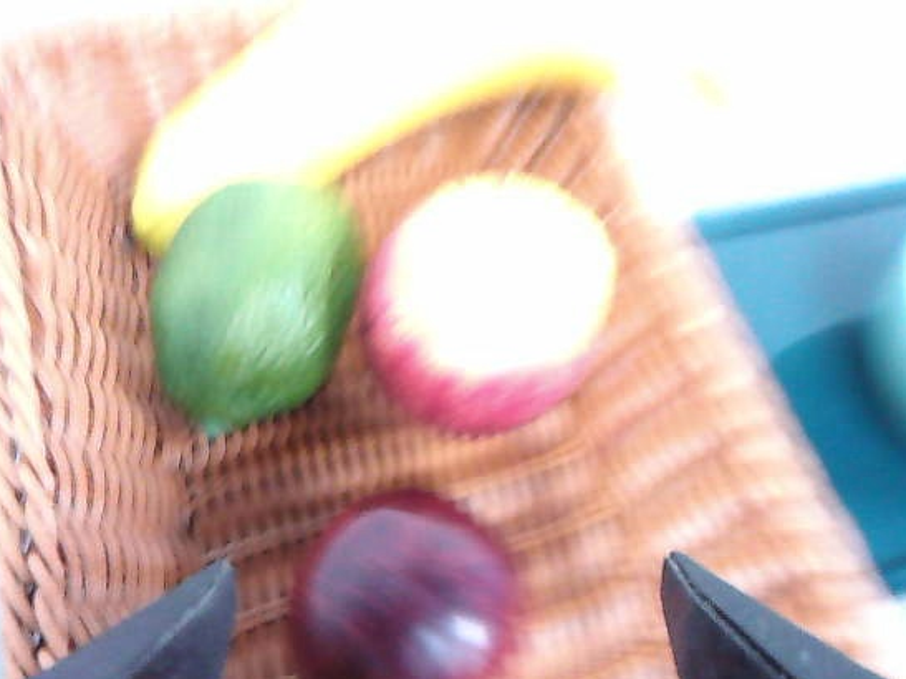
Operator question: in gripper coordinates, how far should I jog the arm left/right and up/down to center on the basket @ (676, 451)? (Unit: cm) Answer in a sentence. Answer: The alignment correction needed for the basket @ (676, 451) in the gripper frame is 6.6 cm right and 2.3 cm down.
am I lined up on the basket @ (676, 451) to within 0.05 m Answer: No
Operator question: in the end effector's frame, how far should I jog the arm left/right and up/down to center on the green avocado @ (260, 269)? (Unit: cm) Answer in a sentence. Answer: The in-plane displacement from the gripper axis to the green avocado @ (260, 269) amounts to 5.3 cm left and 3.2 cm up.
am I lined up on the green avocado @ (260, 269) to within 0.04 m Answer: No
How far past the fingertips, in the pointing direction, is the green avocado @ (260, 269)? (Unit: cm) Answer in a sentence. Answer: In the gripper's forward direction, the gap from the tips to the green avocado @ (260, 269) measures 10.1 cm.
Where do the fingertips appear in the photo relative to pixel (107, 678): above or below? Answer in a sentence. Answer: In the photo, the fingertips are above pixel (107, 678).
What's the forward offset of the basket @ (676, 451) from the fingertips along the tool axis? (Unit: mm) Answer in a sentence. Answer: Only counting the approach direction, the basket @ (676, 451) is forward of the fingertip plane by 100 mm.
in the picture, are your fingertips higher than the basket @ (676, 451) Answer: No.
